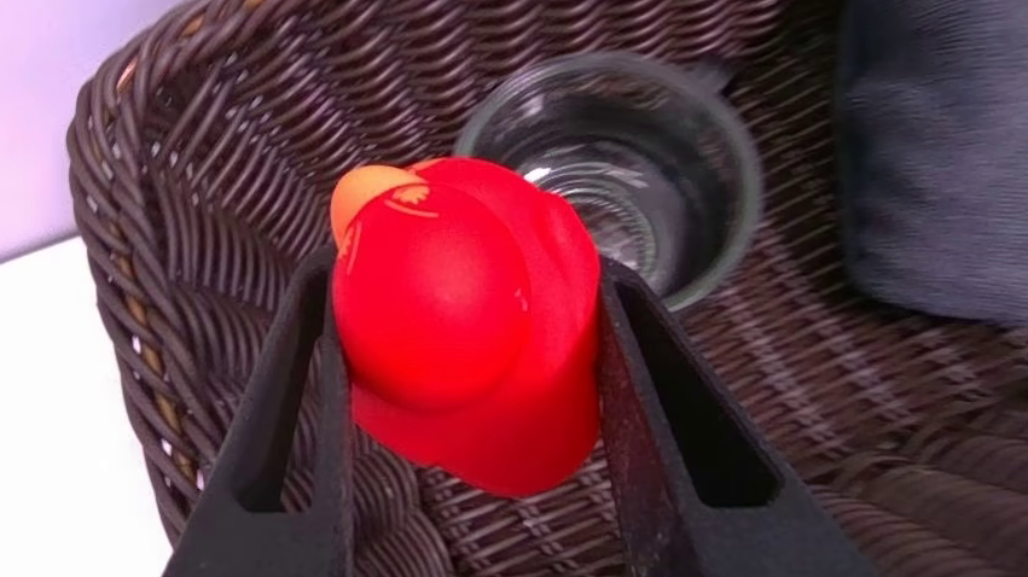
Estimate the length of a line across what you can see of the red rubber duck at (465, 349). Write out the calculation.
Actual size ~ 4.7 cm
Edges: (465, 158), (465, 479)
Size in pixels = 479 - 158 = 321 px
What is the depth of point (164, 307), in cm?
16.1
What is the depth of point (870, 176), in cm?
20.6
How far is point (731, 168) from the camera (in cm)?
19.9
